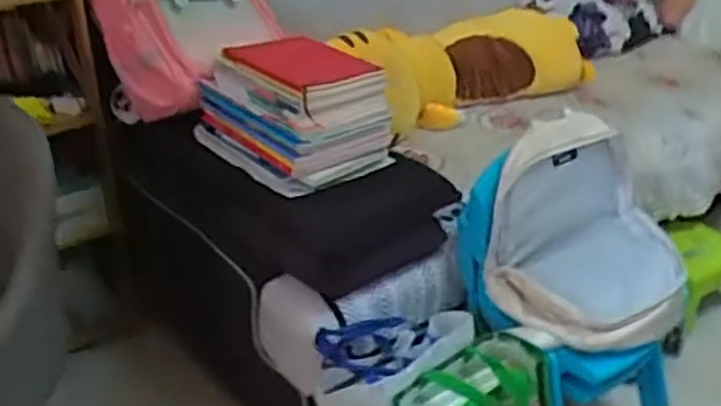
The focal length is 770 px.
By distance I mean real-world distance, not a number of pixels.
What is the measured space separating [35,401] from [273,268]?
509 millimetres

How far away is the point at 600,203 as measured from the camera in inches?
56.55

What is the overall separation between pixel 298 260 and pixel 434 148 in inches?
21.56

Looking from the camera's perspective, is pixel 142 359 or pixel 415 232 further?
pixel 142 359

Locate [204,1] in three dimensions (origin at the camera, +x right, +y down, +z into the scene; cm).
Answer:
(-29.6, -38.3, 145.8)

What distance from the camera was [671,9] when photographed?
2336 mm

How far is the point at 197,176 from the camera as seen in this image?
1437 millimetres

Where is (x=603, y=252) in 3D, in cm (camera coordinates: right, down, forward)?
(44.0, 9.0, 138.9)

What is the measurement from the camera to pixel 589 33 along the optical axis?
2121 mm

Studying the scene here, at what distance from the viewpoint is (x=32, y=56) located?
5.081 ft

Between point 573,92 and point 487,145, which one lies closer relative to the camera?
point 487,145

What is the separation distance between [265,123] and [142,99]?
0.336m

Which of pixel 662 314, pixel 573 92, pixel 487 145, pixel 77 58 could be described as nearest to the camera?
pixel 662 314

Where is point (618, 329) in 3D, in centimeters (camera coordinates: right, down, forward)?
(41.5, 20.3, 123.2)

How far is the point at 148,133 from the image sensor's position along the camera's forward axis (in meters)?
1.477

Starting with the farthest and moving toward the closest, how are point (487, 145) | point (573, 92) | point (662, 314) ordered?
point (573, 92)
point (487, 145)
point (662, 314)

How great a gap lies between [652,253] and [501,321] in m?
0.320

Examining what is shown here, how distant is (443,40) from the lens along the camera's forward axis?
5.826 ft

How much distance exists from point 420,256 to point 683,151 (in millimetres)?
866

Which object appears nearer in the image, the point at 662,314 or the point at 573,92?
the point at 662,314

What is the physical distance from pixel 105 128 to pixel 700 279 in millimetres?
1375

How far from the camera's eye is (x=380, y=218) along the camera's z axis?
4.358ft

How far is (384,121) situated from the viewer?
4.366 ft
